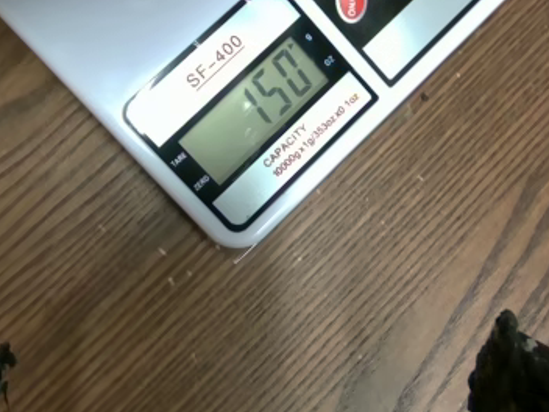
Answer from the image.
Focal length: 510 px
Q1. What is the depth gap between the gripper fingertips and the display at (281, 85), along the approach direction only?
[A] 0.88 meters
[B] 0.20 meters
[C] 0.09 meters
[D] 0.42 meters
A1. [C] 0.09 meters

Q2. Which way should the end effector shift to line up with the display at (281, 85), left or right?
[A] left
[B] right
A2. [B] right

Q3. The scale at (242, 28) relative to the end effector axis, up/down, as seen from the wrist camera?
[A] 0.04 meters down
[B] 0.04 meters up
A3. [B] 0.04 meters up

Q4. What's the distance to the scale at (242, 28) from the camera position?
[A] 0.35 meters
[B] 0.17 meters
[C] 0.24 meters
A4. [B] 0.17 meters

